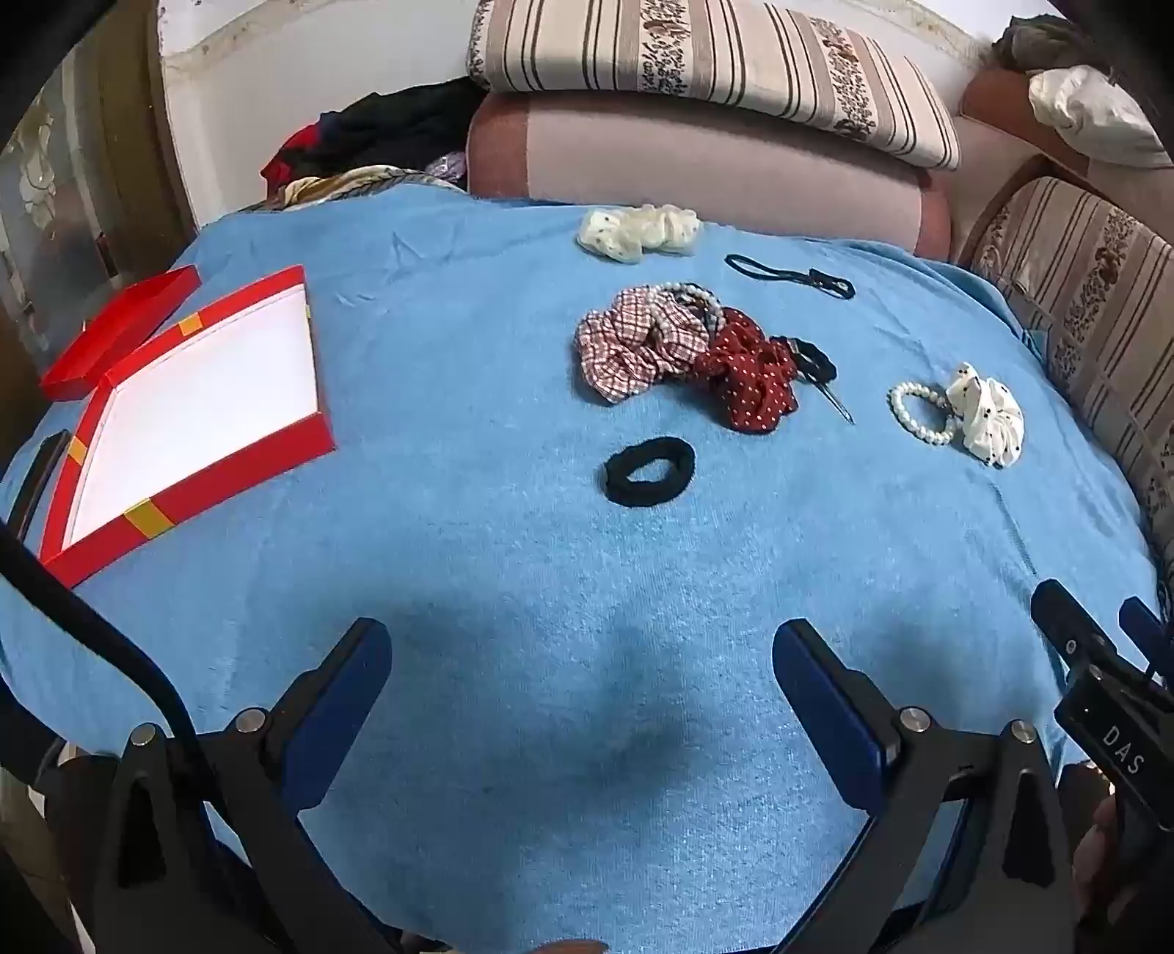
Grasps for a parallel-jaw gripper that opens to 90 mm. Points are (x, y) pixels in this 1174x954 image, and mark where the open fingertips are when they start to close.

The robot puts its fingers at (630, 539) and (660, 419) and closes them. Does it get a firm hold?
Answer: Yes

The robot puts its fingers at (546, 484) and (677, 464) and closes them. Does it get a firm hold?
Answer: No

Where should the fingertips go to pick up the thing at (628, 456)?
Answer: [[566, 484], [726, 466]]

